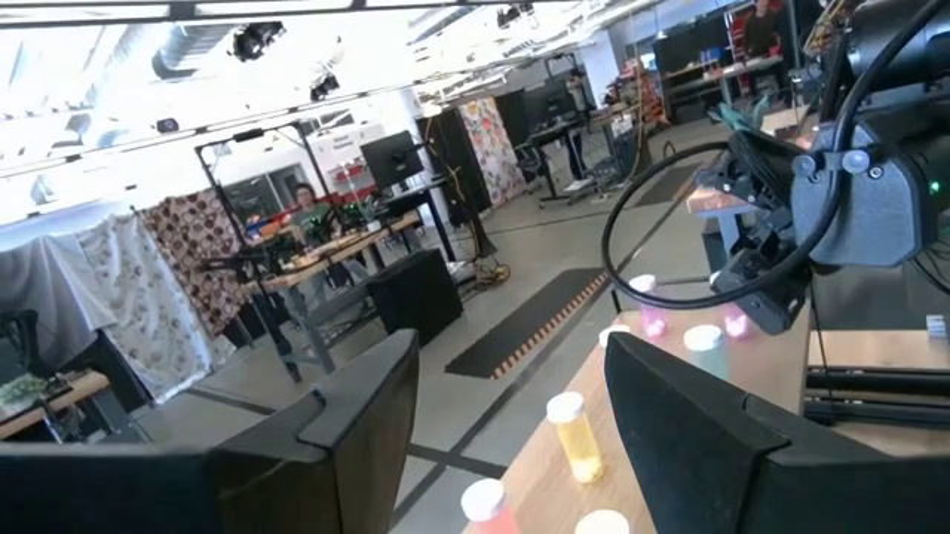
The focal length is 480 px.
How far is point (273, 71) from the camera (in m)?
4.587
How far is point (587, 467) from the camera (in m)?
0.348
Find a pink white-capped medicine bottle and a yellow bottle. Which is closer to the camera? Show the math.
Pink white-capped medicine bottle: at (486, 511), depth ≈ 27.8 cm
Yellow bottle: at (566, 407), depth ≈ 34.2 cm
Compare the depths: 27.8 < 34.2
Closer to the camera: pink white-capped medicine bottle
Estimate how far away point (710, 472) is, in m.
0.069
